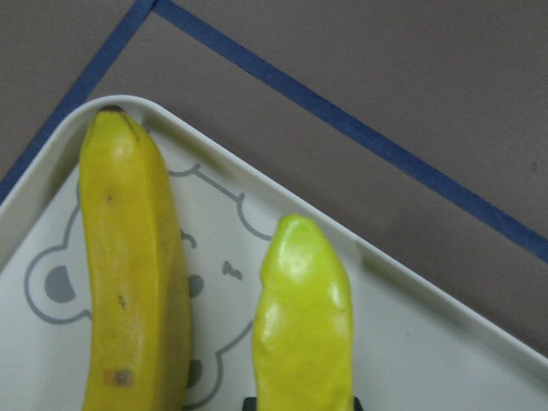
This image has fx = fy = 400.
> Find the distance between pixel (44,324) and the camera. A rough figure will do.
~18 cm
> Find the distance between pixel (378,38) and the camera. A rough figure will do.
~20 cm
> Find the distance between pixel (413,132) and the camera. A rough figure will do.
~19 cm
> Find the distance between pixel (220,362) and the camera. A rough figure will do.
~18 cm
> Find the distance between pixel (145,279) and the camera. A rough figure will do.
~15 cm
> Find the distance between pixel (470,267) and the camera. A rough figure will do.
~18 cm
